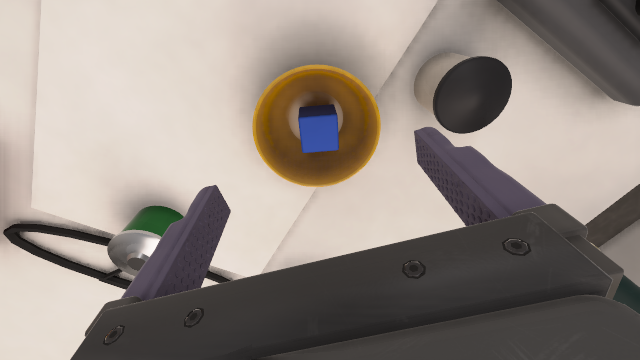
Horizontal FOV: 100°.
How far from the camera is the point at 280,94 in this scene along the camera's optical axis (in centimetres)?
24.5

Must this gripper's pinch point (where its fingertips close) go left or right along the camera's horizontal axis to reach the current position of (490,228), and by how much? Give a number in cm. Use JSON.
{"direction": "right", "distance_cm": 4.0}

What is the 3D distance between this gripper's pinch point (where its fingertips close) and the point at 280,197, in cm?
17.6

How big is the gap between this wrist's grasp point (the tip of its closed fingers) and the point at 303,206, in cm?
18.1

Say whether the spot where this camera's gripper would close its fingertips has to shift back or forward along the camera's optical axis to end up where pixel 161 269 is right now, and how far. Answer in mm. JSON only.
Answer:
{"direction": "back", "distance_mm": 51}

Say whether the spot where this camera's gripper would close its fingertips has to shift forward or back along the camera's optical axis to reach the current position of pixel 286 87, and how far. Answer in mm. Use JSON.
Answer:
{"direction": "forward", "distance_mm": 90}

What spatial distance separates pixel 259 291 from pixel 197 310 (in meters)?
0.01

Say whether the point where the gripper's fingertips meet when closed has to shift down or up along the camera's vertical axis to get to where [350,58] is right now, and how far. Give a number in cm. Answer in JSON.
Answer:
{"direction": "up", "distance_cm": 10.7}

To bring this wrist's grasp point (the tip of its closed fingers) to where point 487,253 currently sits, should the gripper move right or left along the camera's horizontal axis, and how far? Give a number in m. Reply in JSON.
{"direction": "right", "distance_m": 0.036}

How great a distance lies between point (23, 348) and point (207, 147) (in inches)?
21.01

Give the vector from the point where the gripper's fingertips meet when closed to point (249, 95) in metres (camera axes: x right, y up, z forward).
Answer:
(-0.065, 0.077, 0.108)

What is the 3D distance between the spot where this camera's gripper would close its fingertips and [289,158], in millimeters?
125

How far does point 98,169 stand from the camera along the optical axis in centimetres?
29.3

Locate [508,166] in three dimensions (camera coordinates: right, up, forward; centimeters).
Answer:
(22.0, 1.6, 31.8)

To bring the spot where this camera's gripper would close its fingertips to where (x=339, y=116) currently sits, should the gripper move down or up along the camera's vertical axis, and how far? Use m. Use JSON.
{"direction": "up", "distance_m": 0.059}

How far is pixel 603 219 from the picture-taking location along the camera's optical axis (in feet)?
4.56

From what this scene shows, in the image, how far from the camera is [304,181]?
0.26 metres

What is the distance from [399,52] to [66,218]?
16.32 inches

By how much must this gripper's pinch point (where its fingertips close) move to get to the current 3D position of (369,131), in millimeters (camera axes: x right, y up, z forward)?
(47, 41, 97)

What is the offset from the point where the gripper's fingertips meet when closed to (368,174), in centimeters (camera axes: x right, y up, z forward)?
(5.8, 0.3, 16.3)
